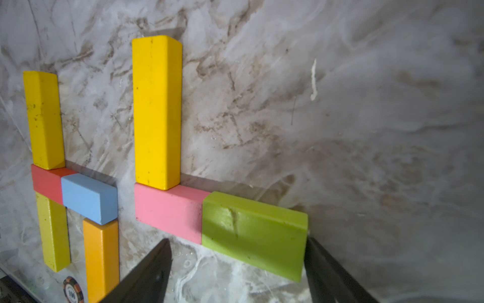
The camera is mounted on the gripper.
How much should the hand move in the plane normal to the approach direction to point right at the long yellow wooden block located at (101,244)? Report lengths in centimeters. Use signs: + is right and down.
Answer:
[-12.3, 5.0]
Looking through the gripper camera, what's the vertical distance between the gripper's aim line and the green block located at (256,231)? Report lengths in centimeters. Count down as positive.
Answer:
-1.0
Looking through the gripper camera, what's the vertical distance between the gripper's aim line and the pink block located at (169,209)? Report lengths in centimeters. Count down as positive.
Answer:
-0.3
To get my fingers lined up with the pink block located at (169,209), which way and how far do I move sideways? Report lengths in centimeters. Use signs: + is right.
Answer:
-4.8
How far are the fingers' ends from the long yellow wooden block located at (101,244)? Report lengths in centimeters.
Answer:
13.8
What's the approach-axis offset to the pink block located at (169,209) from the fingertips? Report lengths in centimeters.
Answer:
2.3
